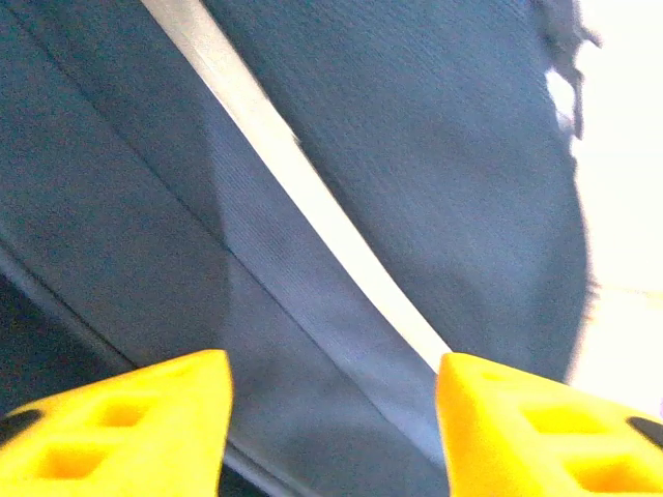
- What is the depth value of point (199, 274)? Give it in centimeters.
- 9.3 centimeters.
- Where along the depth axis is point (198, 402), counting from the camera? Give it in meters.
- 0.076 meters.
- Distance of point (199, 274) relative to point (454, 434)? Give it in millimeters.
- 66 millimeters.
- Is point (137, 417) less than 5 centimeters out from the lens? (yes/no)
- No.
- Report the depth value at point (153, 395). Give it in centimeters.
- 7.1 centimeters.
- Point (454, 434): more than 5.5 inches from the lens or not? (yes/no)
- No.
